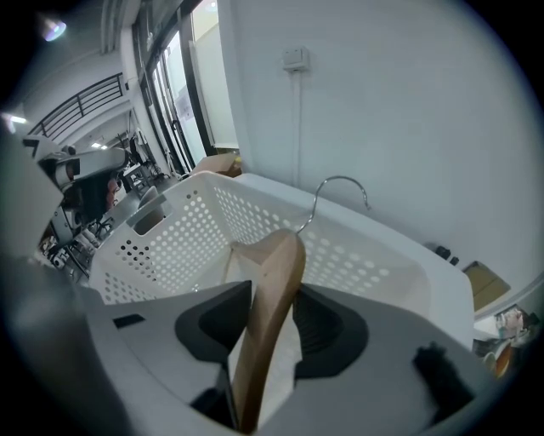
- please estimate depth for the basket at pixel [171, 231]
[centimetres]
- 20.8 centimetres
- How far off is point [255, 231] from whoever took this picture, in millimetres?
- 222 millimetres
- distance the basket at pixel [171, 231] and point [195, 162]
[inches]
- 87.5 inches
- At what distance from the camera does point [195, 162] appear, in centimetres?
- 185.9 centimetres
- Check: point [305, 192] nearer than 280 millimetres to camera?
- No
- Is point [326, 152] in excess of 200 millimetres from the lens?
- Yes
